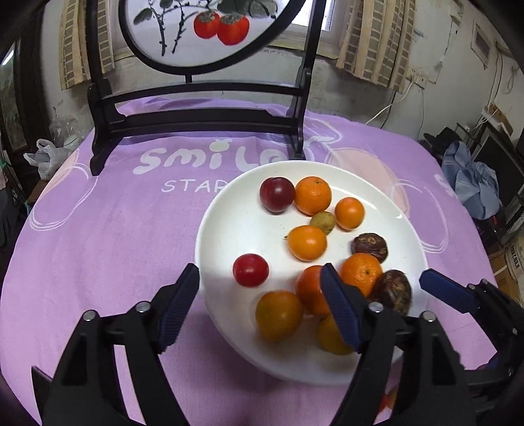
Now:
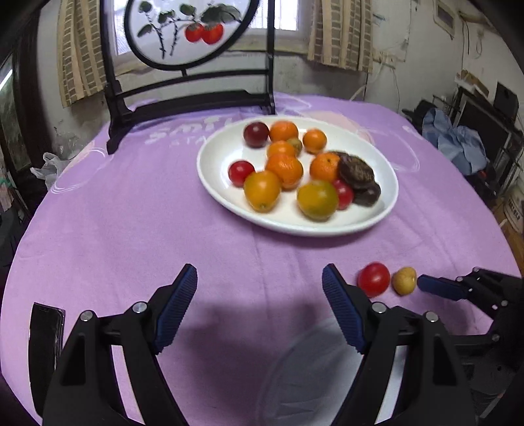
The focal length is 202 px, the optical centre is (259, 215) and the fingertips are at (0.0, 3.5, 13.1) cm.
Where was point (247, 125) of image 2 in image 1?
[267, 180]
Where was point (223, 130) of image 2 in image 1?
[234, 182]
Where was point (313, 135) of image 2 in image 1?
[350, 210]
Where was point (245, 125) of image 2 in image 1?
[264, 180]
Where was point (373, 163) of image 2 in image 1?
[407, 249]
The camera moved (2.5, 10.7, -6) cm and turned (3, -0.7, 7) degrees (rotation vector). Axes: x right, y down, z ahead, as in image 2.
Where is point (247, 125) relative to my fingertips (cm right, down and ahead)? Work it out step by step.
Match in image 1: (267, 180)
Lens distortion: too large to triangulate
Estimated depth ~ 27.6 cm
Right of the camera ~ -1.7 cm
Down from the camera ~ -13.4 cm
Offset = (right, down, depth) - fingertips = (-1.7, -13.4, 27.6) - (0.0, 3.5, 13.1) = (-1.7, -16.9, 14.5) cm
Between the fingers? no
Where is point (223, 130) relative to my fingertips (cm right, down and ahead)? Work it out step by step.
Match in image 1: (234, 182)
Lens distortion: too large to triangulate
Estimated depth ~ 27.7 cm
Right of the camera ~ -5.3 cm
Down from the camera ~ -12.7 cm
Offset = (right, down, depth) - fingertips = (-5.3, -12.7, 27.7) - (0.0, 3.5, 13.1) = (-5.3, -16.2, 14.6) cm
Between the fingers? no
